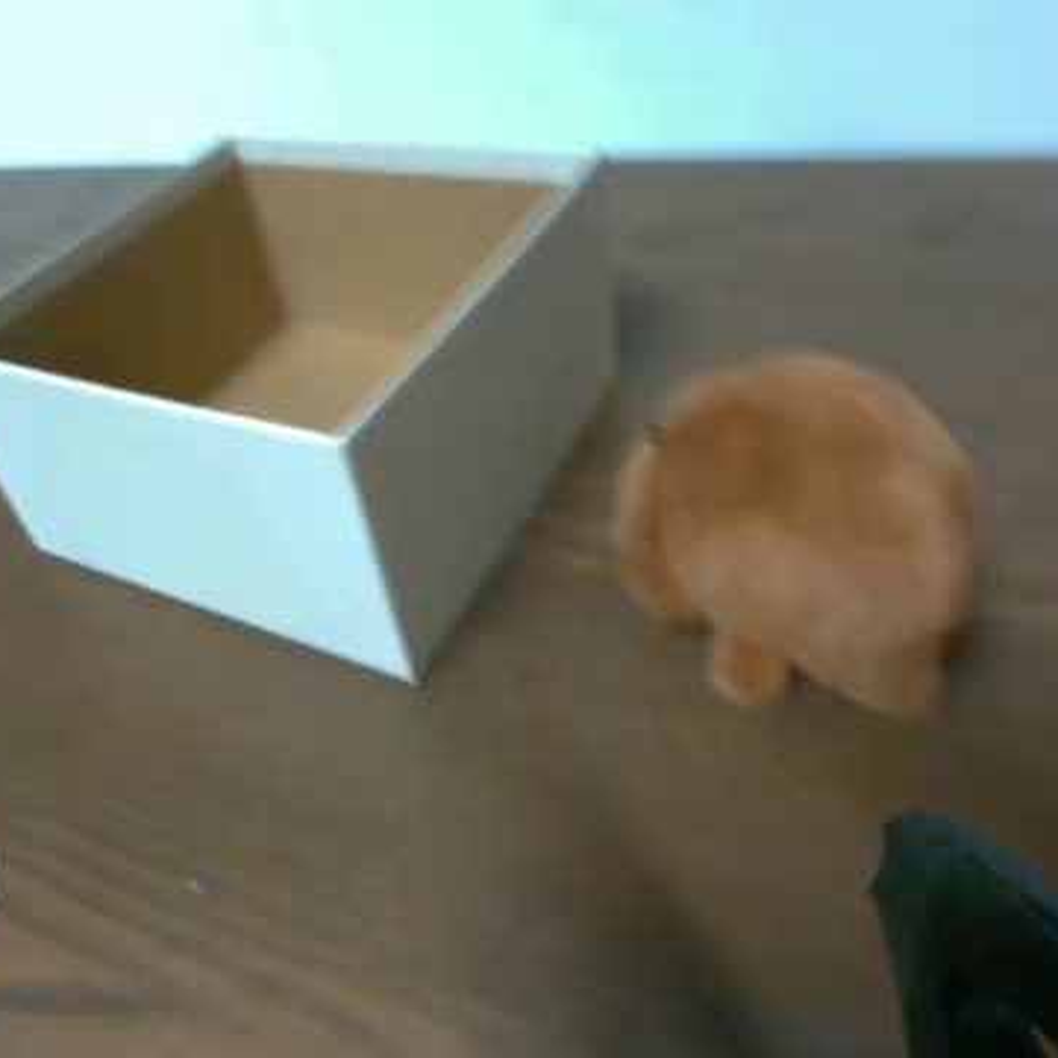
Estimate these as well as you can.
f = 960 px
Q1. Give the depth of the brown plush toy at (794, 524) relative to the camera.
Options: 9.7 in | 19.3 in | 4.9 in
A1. 9.7 in

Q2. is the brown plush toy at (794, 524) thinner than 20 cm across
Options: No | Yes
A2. Yes

